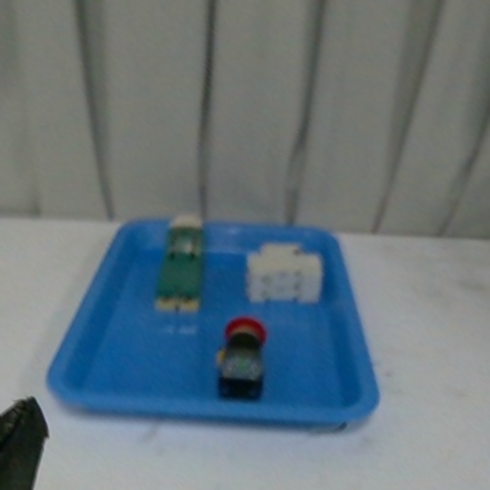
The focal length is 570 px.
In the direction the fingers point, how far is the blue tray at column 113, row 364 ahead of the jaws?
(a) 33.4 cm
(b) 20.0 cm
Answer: a
